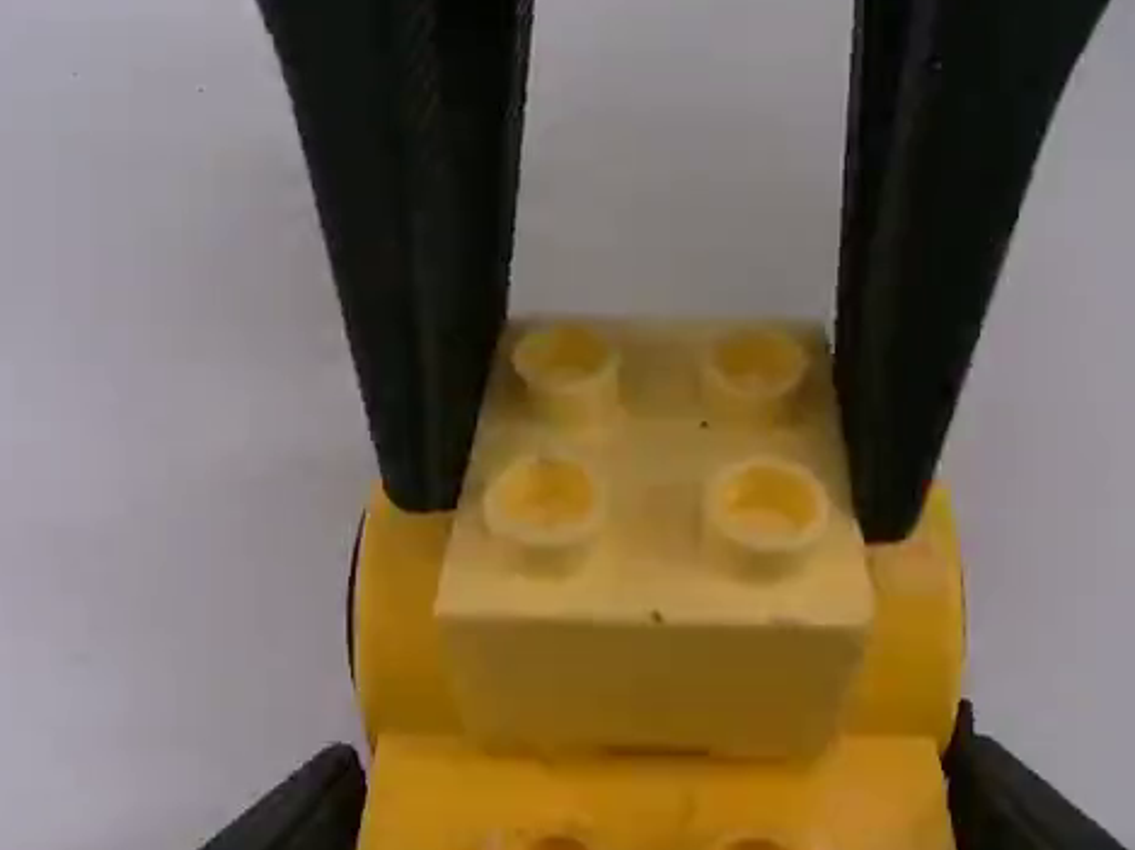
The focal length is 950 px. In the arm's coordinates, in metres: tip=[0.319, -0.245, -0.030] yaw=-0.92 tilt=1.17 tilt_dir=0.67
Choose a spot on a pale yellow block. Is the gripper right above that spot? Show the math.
Pale yellow block: at (657, 650)
Going straight down, the gripper lands at: (657, 793)
Gap right in the picture ~ 0.002 m
Gap up in the picture ~ -0.001 m
Picture right, in the arm's axes = (cos(yaw), sin(yaw)) = (cos(-0.92), sin(-0.92)) = (0.606, -0.796)
Picture up, in the arm's axes = (-sin(yaw), cos(yaw)) = (0.796, 0.606)
Move = gap right * picture right + gap up * picture up = 0.002 * (0.606, -0.796) + (-0.001) * (0.796, 0.606) = (0.000, -0.002) m
Goal = tip + move = (0.319, -0.245) + (0.000, -0.002) = (0.319, -0.247) m
Distance to move = sqrt(0.000**2 + (-0.002)**2) = 0.002 m
Lined up (within 0.02 m)? 0.002 < 0.02, so yes
